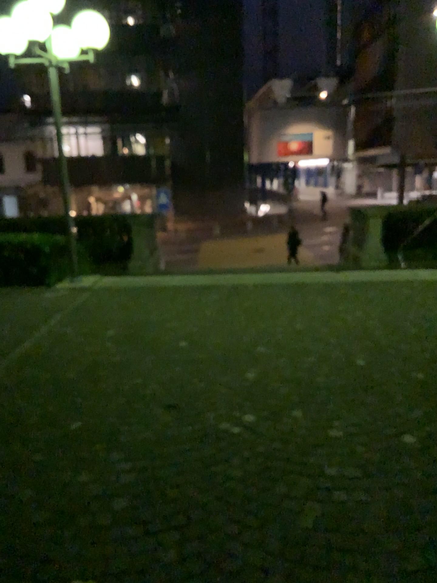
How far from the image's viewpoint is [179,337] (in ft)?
16.2

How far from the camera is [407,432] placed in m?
2.96

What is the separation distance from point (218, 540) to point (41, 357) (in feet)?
9.28

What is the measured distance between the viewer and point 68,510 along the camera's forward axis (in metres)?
2.37

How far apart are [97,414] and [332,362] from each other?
1960mm

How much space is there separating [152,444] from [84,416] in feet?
2.06

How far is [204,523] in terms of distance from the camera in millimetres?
2227

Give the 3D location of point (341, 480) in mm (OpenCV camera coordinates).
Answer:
(630, 994, 2514)

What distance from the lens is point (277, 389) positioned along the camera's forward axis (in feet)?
12.0

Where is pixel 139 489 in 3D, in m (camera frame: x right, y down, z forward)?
(-0.40, 1.03, 2.50)

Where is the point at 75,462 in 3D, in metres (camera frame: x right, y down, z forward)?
(-0.80, 0.99, 2.76)

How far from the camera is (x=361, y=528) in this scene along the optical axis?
2.17m

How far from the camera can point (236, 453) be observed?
2.79 metres

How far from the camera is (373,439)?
290 cm

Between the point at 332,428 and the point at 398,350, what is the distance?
1.60 metres

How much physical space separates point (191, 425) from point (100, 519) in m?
0.94

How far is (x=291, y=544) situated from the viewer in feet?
6.82
